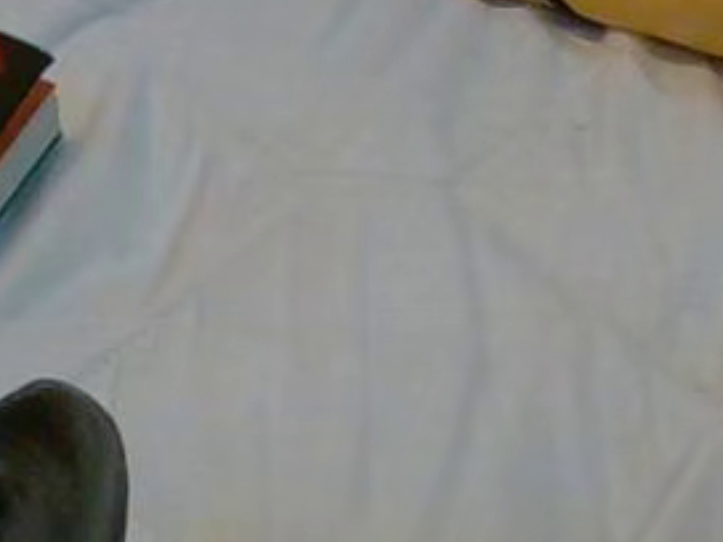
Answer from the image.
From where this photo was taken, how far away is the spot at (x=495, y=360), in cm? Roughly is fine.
25 cm.
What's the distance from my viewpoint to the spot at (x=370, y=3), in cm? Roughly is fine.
34 cm.
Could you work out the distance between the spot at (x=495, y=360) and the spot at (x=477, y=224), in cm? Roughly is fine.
4 cm.
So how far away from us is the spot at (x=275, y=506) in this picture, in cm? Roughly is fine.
22 cm.
